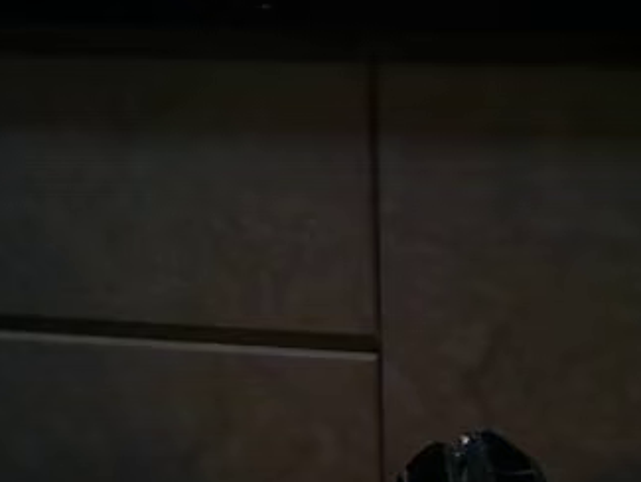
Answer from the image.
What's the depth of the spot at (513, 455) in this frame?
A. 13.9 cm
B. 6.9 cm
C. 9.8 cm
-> C.
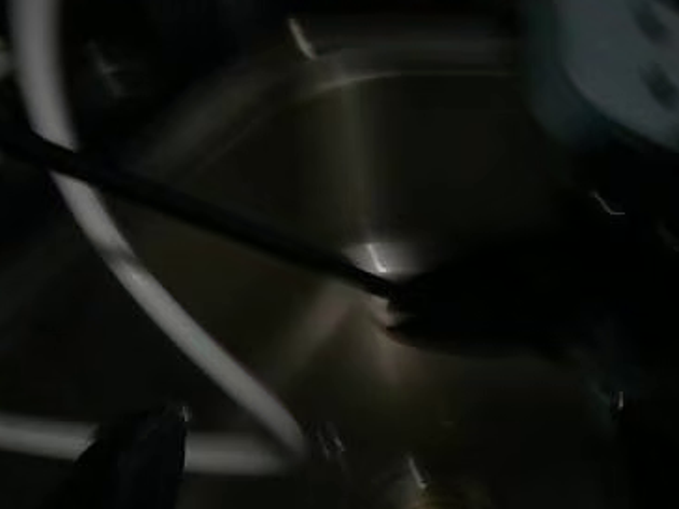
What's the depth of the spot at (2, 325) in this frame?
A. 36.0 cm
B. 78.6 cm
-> A.
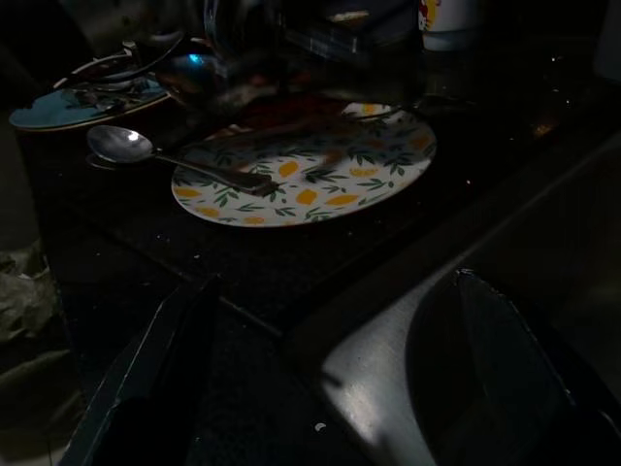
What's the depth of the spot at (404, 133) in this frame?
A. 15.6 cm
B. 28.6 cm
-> B.
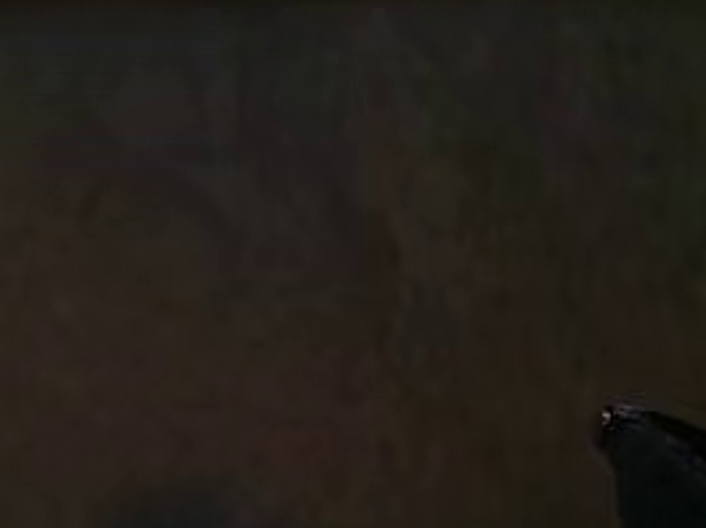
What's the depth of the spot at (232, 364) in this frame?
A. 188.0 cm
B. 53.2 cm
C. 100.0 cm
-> B.
